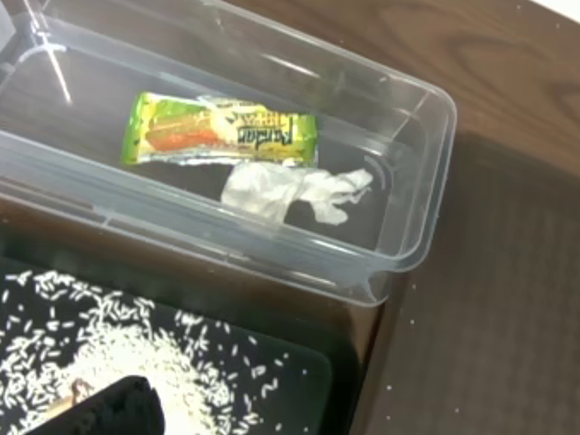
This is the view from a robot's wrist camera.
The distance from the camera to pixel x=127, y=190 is 14 in.
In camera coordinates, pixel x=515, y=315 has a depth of 17 in.
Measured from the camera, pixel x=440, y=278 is 17 in away.
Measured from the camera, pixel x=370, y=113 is 16 in away.
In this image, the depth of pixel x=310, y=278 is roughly 16 in.
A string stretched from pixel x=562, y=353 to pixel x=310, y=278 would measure 8 in.
